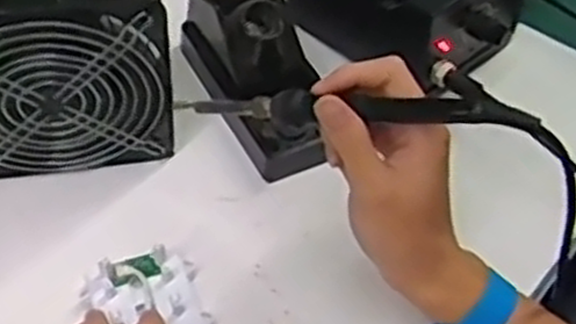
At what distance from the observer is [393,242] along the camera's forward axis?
18.60 inches

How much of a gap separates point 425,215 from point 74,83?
0.724 ft

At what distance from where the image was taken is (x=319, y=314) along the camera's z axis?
1.687ft

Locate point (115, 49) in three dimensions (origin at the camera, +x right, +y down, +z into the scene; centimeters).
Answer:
(-10.1, -6.6, 49.7)

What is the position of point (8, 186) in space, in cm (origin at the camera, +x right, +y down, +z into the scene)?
(-19.0, 1.7, 58.2)

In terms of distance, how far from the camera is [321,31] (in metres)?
0.657

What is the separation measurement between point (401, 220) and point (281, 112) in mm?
88

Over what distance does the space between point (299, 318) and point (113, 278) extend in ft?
0.373

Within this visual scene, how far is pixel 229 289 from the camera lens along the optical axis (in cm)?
53.4

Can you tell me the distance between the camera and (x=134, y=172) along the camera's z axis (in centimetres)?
58.9

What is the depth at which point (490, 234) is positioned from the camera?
658mm

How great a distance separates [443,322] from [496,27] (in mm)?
231

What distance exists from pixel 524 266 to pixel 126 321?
311 millimetres

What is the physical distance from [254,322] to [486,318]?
136mm

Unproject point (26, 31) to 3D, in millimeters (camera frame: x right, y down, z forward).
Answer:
(-147, -73, 476)

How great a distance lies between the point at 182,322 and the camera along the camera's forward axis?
499mm

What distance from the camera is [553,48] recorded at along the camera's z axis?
667mm

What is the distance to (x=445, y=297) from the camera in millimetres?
478
